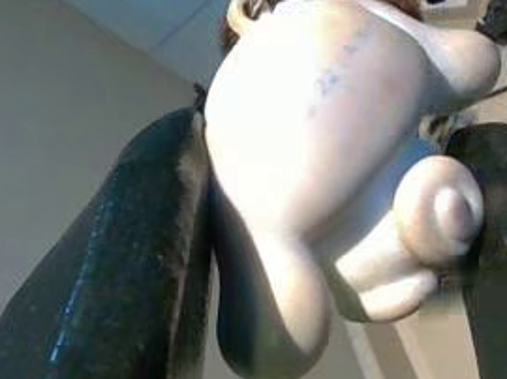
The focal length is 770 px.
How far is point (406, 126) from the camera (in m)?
0.089
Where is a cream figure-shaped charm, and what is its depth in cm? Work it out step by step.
Pixel: (337, 201)
Endpoints: (213, 166), (480, 197)
Apparent size = sqrt((480 - 213)^2 + (197 - 166)^2) = 269 px
Real size ≈ 3.0 cm
Depth = focal length * real size / apparent size = 770 * 3.0 / 269 = 8.6 cm
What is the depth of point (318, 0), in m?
0.094
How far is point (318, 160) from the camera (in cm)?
8.2
